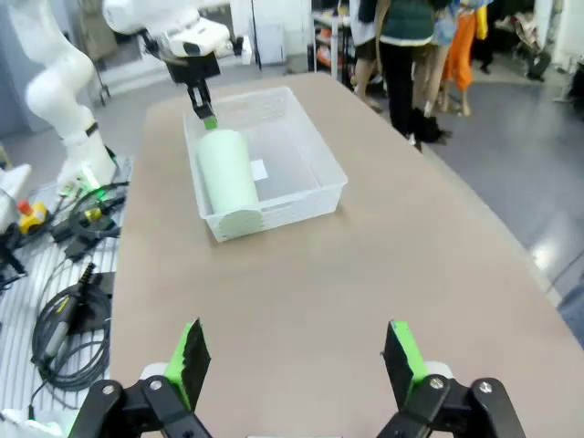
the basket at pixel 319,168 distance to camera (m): 0.6
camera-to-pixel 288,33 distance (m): 3.6
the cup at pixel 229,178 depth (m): 0.5
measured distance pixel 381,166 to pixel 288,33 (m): 3.9
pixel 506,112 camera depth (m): 2.7
